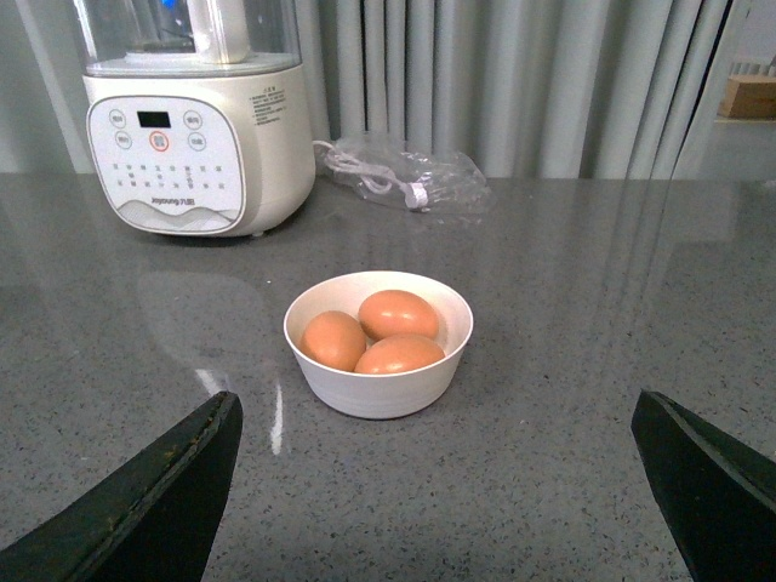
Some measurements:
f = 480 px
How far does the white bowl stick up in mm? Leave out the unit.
45
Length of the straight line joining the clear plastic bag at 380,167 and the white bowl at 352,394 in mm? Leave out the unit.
451
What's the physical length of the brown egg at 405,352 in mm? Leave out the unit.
48
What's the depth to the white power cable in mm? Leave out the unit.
659
